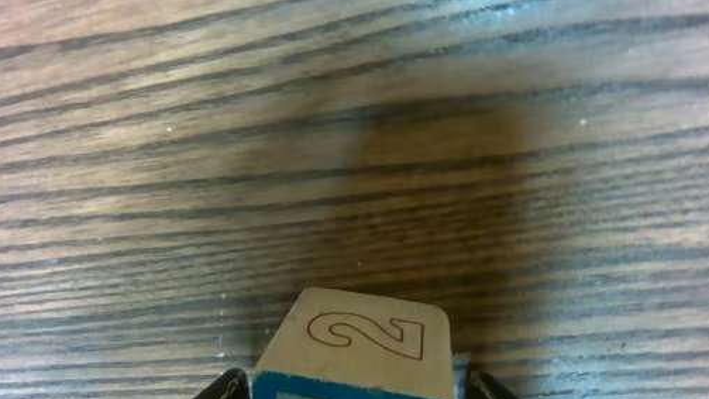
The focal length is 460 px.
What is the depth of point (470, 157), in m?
0.083
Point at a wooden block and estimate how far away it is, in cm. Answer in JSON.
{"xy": [355, 346], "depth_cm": 7.7}
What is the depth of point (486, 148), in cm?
8.2
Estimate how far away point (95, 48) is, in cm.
8.9
